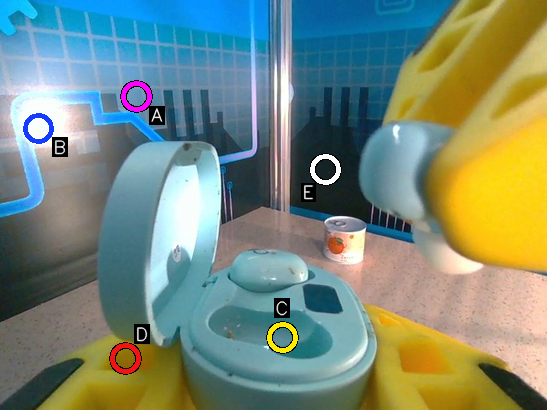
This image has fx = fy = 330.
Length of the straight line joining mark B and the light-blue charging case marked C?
approx. 51.0 centimetres
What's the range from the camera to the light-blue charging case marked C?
approx. 6.5 centimetres
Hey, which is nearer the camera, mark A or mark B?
mark B
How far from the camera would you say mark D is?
approx. 6.4 centimetres
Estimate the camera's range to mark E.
approx. 82.3 centimetres
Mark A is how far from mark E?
approx. 45.9 centimetres
